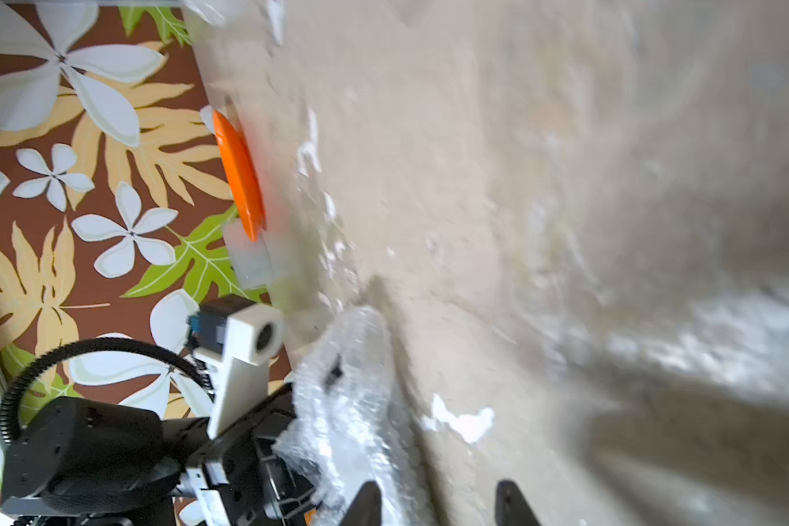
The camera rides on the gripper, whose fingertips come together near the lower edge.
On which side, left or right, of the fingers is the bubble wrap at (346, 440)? Left.
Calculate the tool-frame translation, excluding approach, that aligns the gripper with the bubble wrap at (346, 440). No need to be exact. Left: 0.04m, down: 0.06m.
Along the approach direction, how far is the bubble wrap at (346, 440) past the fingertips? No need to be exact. Around 0.07m.
